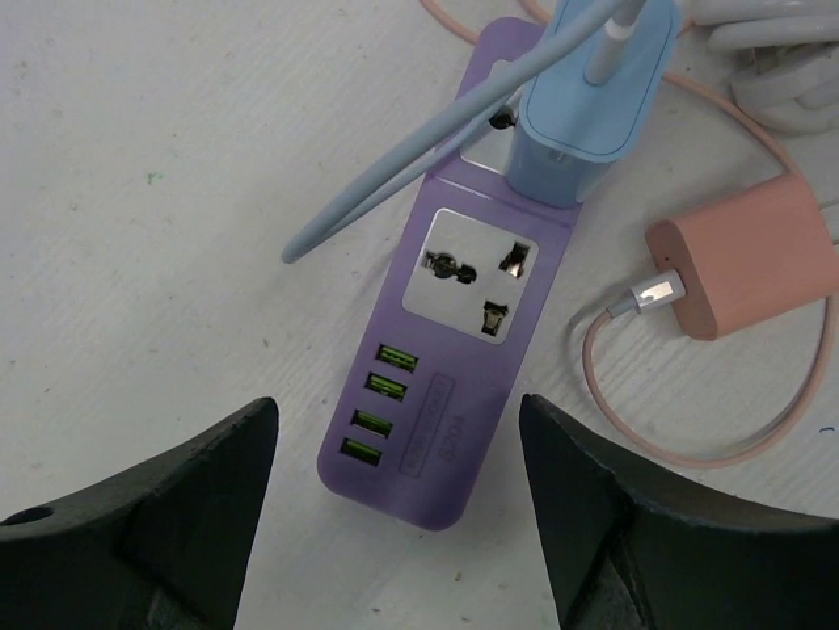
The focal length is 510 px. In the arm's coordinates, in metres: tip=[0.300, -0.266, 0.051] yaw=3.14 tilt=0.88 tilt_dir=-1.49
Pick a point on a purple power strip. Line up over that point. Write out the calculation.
Purple power strip: pixel (414, 473)
Where the gripper would land: (403, 400)
Gap right in the image ≈ 0.004 m
Gap up in the image ≈ -0.022 m
Image right, in the arm's axes = (cos(yaw), sin(yaw)) = (cos(3.14), sin(3.14)) = (-1.000, 0.002)
Image up, in the arm's axes = (-sin(yaw), cos(yaw)) = (-0.002, -1.000)
Move = gap right × image right + gap up × image up = 0.004 × (-1.000, 0.002) + (-0.022) × (-0.002, -1.000) = (-0.004, 0.022) m
Target = tip + move = (0.300, -0.266) + (-0.004, 0.022) = (0.296, -0.244) m
Distance to move = √((-0.004)² + 0.022²) = 0.022 m
Already lined up (within 0.02 m)? 0.022 ≥ 0.02, so no
